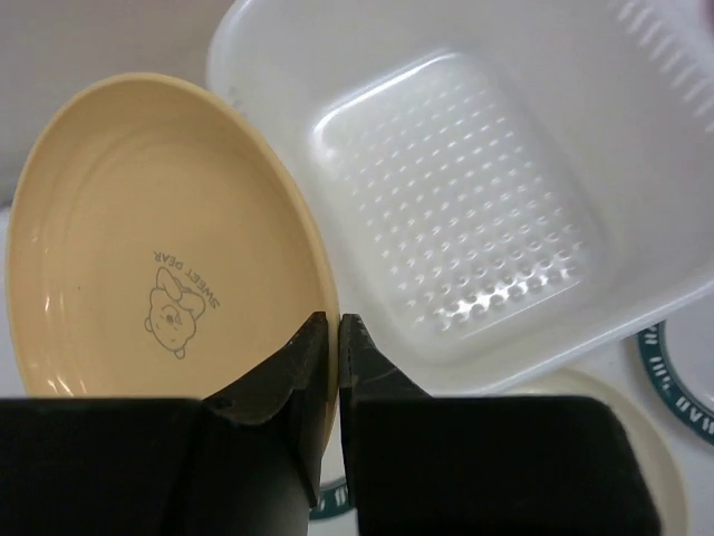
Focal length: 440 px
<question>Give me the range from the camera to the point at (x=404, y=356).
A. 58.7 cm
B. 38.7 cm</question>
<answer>B. 38.7 cm</answer>
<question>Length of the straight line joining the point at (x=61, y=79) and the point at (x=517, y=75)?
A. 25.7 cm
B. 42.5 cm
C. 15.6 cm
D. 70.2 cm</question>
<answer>B. 42.5 cm</answer>
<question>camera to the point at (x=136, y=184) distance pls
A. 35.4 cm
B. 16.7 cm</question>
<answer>B. 16.7 cm</answer>
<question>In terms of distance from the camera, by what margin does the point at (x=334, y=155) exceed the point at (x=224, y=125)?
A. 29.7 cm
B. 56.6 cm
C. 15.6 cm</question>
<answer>A. 29.7 cm</answer>
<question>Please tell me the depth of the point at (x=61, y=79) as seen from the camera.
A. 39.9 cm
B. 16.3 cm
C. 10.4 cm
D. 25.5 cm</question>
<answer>A. 39.9 cm</answer>
